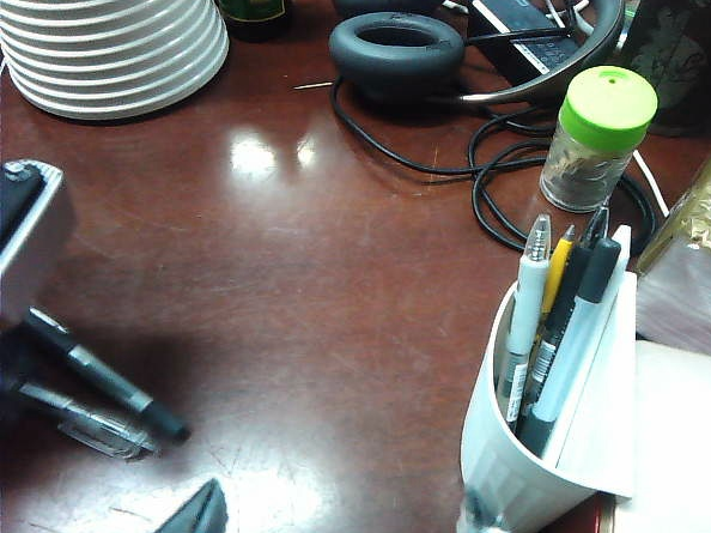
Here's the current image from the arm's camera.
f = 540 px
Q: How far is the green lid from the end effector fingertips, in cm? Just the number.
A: 28.9
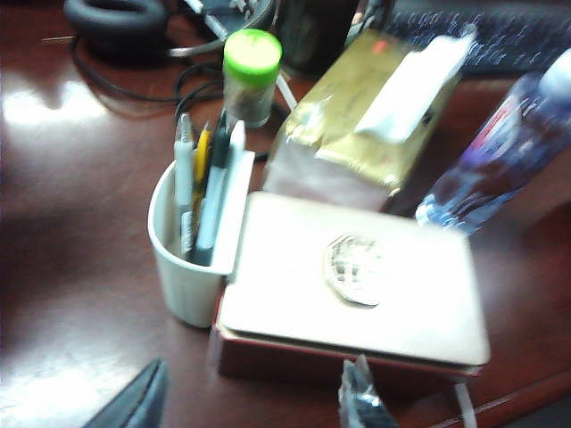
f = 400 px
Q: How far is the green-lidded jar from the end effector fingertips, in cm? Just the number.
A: 32.4
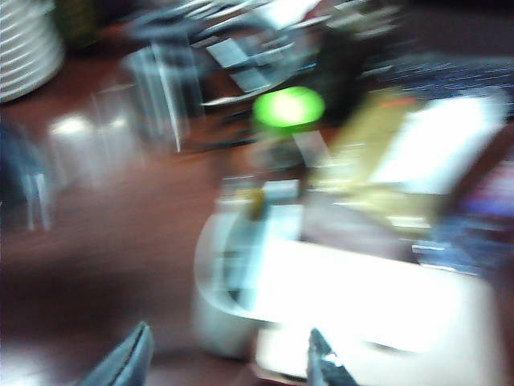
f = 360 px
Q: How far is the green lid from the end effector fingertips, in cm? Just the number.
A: 31.1
